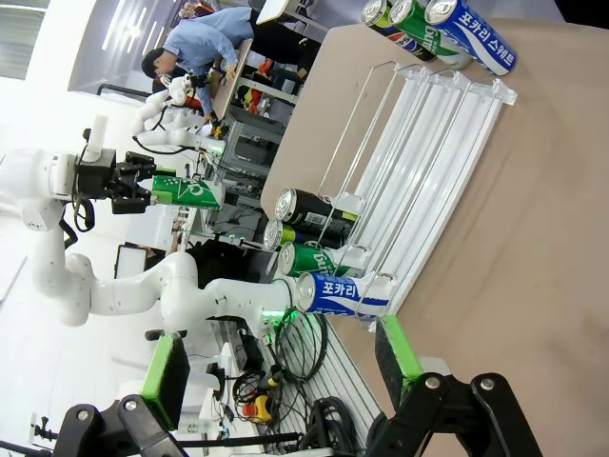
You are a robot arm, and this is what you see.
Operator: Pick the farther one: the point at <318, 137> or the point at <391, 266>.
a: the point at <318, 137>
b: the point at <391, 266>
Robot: a
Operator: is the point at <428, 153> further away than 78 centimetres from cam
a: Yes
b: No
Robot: b
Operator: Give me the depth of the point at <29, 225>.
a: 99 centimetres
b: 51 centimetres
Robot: b
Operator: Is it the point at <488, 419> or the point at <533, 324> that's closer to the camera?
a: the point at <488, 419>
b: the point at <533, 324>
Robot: a
